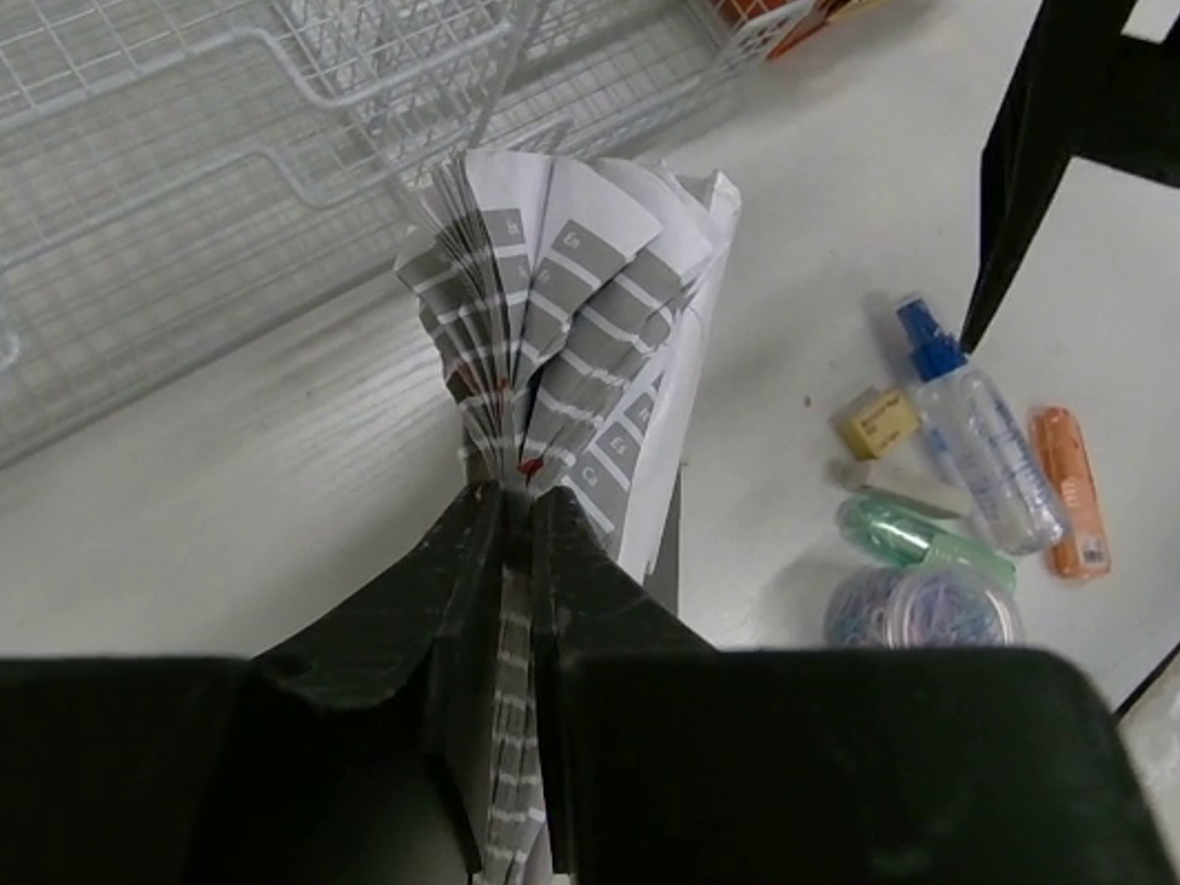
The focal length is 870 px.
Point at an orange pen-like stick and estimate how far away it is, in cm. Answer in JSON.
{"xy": [1083, 555], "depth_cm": 41.3}
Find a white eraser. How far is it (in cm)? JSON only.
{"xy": [921, 493], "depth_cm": 39.1}
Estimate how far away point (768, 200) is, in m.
0.427
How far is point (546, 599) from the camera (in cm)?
9.3
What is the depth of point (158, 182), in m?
0.353
